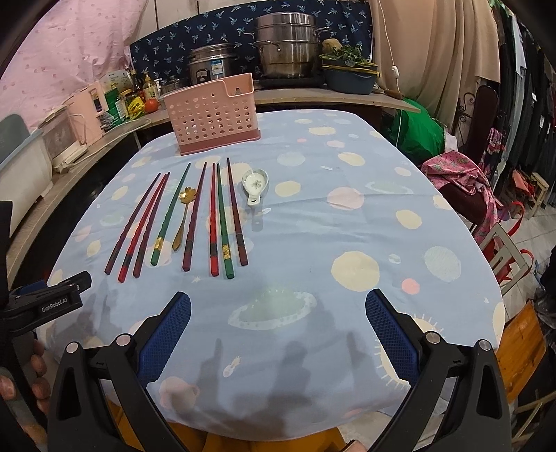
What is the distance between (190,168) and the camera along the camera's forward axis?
374 millimetres

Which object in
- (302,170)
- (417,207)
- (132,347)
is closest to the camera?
(132,347)

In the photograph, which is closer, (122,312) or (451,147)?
(122,312)

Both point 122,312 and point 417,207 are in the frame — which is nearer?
point 122,312

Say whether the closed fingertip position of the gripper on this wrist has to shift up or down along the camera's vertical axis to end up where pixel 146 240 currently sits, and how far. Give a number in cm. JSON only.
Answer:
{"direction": "up", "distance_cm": 2.8}

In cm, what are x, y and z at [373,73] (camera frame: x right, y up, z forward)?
(36.1, 61.9, 60.3)

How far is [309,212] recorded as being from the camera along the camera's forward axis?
255 mm

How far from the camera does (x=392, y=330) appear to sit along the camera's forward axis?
3.15 inches

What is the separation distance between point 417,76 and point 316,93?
79.7 cm

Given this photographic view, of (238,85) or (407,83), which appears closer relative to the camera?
(238,85)

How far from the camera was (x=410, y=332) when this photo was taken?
0.070m

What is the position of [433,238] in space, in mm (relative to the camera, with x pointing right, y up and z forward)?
(184, -6, 210)

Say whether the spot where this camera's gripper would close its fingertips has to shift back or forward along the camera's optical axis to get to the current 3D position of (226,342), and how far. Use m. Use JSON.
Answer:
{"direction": "forward", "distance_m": 0.029}

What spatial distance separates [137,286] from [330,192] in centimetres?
26.9

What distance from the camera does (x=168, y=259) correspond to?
0.745 feet

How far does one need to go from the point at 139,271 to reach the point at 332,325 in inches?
8.59

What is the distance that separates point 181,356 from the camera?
0.149m

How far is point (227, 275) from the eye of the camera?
201mm

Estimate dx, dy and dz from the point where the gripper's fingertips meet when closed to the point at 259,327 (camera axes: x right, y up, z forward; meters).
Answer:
(-0.018, -0.041, 0.038)

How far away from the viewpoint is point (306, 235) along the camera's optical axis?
23.1 cm

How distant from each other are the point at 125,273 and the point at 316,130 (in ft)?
1.501

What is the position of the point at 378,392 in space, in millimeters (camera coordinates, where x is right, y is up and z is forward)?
(75, -121, 117)

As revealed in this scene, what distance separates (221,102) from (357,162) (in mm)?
284

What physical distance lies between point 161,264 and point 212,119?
1.029 ft

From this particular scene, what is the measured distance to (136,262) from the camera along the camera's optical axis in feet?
0.735

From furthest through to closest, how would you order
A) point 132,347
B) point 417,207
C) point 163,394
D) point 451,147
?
1. point 451,147
2. point 417,207
3. point 163,394
4. point 132,347

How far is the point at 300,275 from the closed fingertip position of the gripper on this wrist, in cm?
7.2
